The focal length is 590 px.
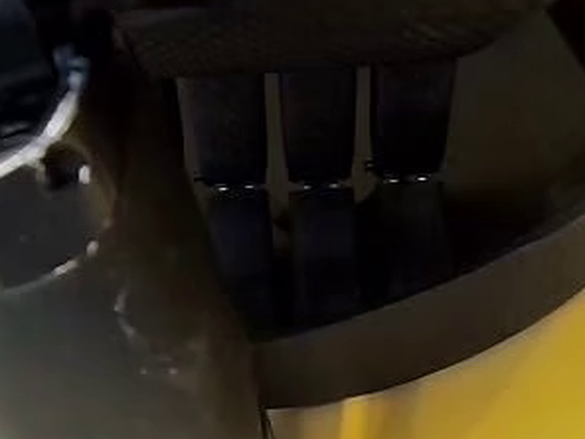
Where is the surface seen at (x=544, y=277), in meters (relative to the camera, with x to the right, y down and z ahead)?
(0.044, 0.010, 0.108)

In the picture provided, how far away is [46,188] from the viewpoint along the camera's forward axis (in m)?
0.05

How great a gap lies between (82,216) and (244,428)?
0.03 m

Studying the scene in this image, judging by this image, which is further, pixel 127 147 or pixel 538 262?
pixel 538 262

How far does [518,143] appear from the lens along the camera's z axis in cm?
14.1

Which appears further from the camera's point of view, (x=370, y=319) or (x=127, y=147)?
(x=370, y=319)

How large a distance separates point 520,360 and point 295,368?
1.80 inches

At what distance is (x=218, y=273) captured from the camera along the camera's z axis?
0.226 feet

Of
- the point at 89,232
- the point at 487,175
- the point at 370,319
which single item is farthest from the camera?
the point at 487,175

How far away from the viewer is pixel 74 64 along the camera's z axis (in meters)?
0.06

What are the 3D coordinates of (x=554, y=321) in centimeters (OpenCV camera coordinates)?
(5.1, 2.0, 12.0)

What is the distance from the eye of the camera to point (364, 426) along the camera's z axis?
118 millimetres

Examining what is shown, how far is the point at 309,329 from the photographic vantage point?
0.10m

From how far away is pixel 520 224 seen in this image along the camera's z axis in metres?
0.12

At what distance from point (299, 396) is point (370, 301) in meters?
0.02

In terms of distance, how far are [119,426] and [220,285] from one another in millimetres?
19

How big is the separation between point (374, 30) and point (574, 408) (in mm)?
74

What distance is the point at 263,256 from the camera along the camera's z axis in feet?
0.39

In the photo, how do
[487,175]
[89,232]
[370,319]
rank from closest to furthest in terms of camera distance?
1. [89,232]
2. [370,319]
3. [487,175]

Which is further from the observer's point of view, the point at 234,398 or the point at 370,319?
the point at 370,319

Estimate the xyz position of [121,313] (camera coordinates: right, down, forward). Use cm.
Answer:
(-1.6, 0.9, 5.6)

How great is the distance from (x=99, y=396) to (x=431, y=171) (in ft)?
0.27

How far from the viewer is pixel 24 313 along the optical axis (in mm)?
53
